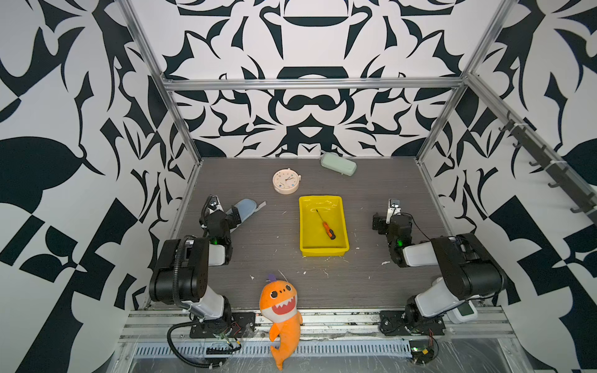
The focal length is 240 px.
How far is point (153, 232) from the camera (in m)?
0.913
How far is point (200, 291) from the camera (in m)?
0.479
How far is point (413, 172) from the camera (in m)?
1.219
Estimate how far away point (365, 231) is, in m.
0.962
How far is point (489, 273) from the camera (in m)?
0.463
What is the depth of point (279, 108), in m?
1.069
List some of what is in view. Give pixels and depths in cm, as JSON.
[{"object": "pink round alarm clock", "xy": [286, 181], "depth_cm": 110.7}, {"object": "orange shark plush toy", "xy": [278, 300], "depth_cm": 71.5}, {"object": "green glasses case", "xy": [346, 167], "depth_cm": 116.8}]
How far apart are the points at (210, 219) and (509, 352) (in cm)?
98.6
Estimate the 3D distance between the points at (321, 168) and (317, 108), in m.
0.291
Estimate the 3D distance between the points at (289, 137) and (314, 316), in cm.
78.6
